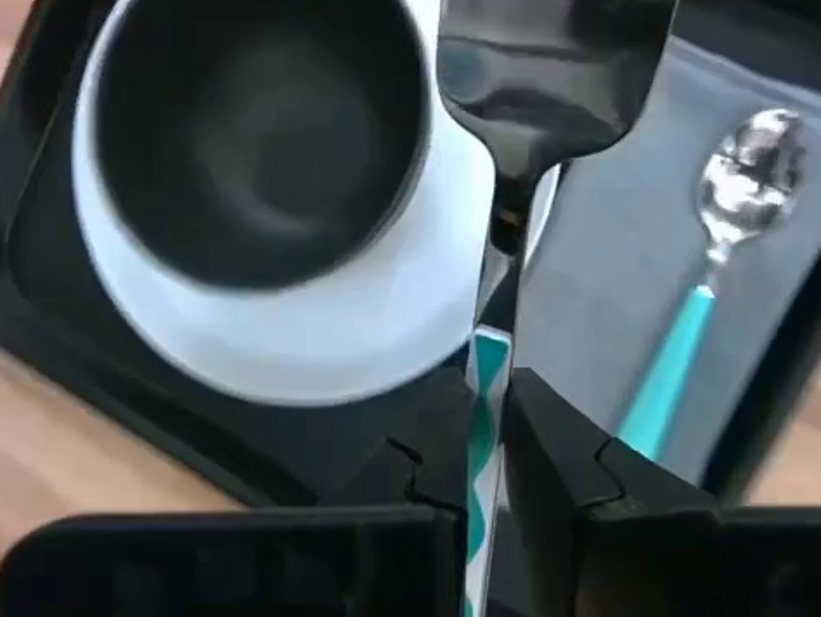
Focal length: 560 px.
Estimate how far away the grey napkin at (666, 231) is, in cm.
25.4
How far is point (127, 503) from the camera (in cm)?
33.9
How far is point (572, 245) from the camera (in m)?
0.277
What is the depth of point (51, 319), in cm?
33.9
